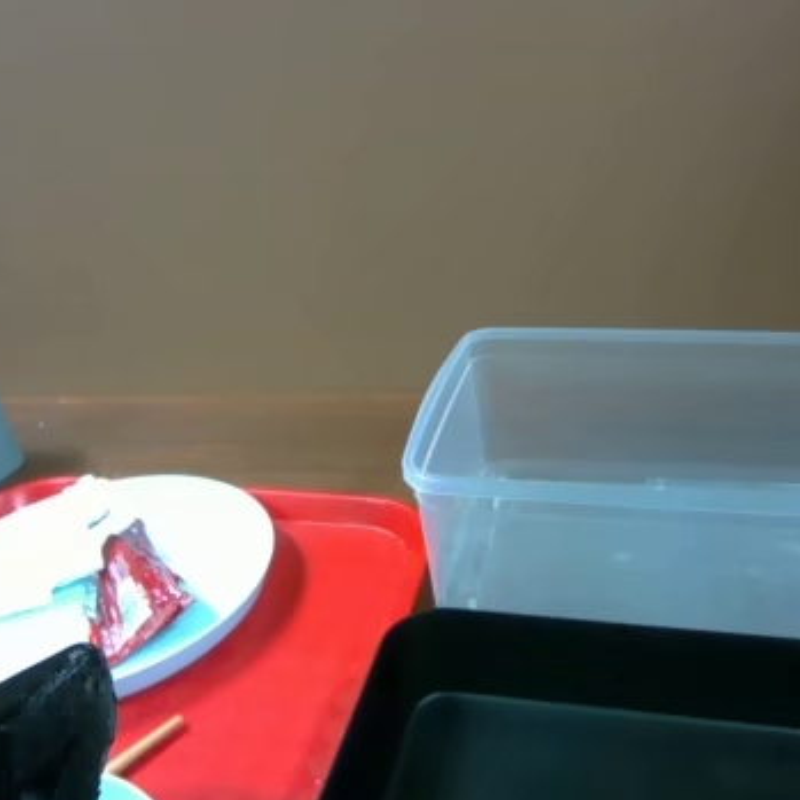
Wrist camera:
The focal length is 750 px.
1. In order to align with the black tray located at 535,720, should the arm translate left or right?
right
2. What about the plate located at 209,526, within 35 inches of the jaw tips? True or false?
true
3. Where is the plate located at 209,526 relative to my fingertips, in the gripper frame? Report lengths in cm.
left 15.6 centimeters, down 17.3 centimeters and forward 29.8 centimeters
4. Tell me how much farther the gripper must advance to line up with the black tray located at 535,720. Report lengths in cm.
16.1 centimeters
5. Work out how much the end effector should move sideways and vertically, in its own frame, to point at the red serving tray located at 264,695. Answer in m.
left 0.093 meters and down 0.184 meters
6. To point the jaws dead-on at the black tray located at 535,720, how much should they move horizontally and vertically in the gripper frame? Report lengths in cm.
right 2.7 centimeters and down 18.0 centimeters
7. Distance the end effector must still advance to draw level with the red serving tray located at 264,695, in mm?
177 millimeters
